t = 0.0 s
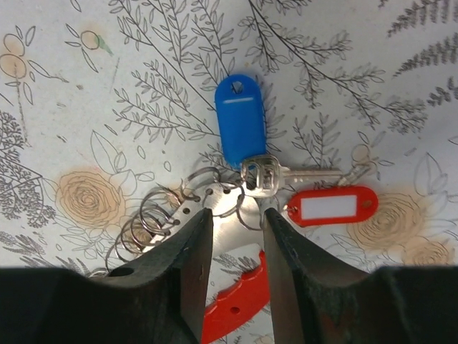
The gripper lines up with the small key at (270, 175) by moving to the right.
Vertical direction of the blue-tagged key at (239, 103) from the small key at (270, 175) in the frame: up
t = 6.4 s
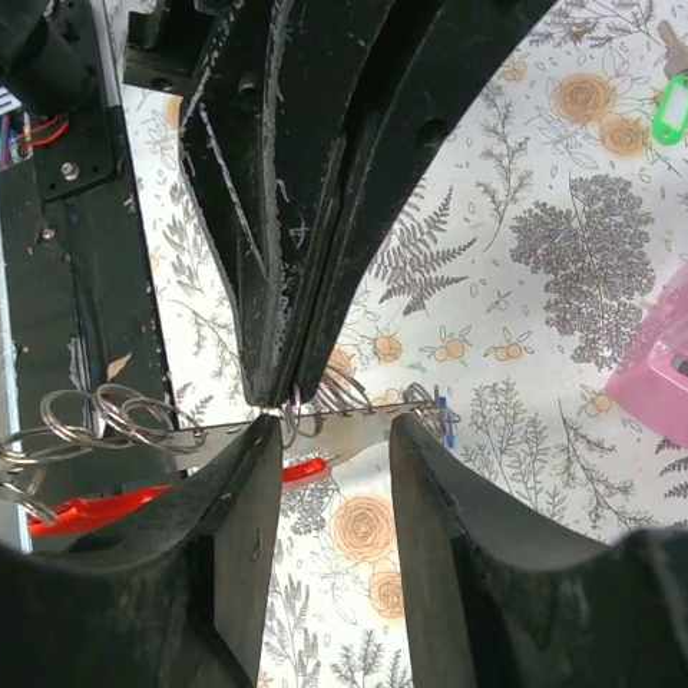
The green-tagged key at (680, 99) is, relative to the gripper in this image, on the right.
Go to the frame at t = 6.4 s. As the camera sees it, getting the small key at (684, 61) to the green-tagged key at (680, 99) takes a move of 0.7 cm to the left, 2.9 cm down and 0.7 cm back.
